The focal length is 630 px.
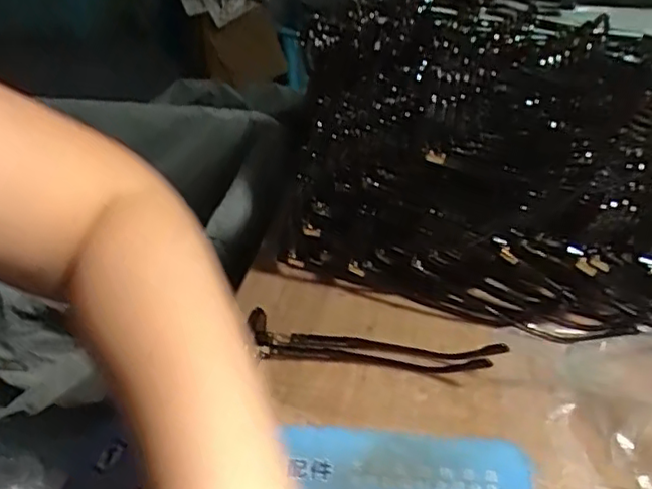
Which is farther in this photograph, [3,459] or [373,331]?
[3,459]

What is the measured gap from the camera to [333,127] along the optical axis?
1.398 ft

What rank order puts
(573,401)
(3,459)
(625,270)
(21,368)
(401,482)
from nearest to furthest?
(401,482) → (573,401) → (625,270) → (21,368) → (3,459)

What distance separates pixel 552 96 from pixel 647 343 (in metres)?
0.22

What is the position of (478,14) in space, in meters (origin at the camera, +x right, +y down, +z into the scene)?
(0.151, -0.228, 0.624)

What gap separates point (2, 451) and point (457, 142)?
30.64 inches

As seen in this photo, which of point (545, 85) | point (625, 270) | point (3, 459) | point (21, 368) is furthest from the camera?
point (3, 459)

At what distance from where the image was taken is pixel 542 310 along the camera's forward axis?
0.40 m

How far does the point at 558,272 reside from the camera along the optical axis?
40.0cm

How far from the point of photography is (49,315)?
2.083ft

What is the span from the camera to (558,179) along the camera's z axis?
38.0cm

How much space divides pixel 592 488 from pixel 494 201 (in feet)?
0.56

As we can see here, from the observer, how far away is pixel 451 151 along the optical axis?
1.327 ft

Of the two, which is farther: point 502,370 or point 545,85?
point 545,85

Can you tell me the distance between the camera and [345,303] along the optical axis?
1.421ft

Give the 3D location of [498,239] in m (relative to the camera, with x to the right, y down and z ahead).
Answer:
(0.110, -0.003, 0.403)

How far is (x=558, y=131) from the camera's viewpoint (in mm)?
477

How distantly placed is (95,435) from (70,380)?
233mm

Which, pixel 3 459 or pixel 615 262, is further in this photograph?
pixel 3 459

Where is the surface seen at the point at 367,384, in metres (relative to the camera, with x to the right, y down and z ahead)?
(0.025, 0.083, 0.371)

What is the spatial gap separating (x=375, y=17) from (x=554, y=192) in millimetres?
318

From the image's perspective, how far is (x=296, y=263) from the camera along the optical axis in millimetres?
450

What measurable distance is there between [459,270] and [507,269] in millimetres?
31
